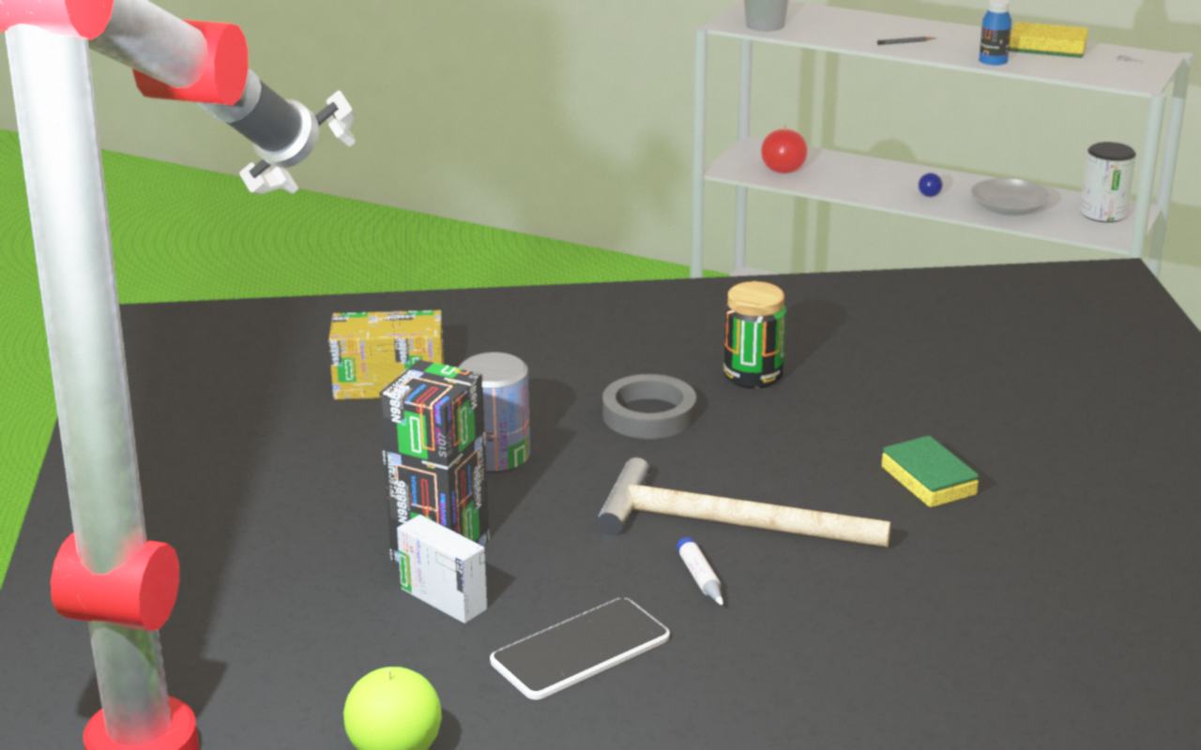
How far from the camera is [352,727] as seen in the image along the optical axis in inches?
61.14

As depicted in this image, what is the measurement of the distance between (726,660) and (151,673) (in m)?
0.512

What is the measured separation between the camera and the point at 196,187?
5054 mm

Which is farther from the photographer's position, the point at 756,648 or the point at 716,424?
the point at 716,424

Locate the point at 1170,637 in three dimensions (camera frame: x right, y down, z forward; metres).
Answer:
(0.527, 0.242, 1.731)

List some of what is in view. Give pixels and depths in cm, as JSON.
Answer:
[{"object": "jar", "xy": [754, 335], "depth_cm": 211.2}, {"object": "box", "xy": [435, 451], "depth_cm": 175.9}]

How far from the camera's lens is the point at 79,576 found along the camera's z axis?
4.835ft

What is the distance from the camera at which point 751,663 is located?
170.0 cm

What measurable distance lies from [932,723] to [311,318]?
101.9 centimetres

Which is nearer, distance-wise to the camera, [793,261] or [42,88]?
[42,88]

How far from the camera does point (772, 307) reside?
2103 millimetres

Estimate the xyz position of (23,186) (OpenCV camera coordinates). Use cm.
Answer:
(-156.0, -51.2, 506.7)

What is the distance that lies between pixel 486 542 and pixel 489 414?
0.150 meters

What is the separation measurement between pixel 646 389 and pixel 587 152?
2.520 m

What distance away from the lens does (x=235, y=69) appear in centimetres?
162.3

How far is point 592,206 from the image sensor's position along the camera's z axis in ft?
15.242

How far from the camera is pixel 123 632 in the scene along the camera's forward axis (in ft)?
4.909

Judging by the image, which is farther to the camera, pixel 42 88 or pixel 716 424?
pixel 716 424
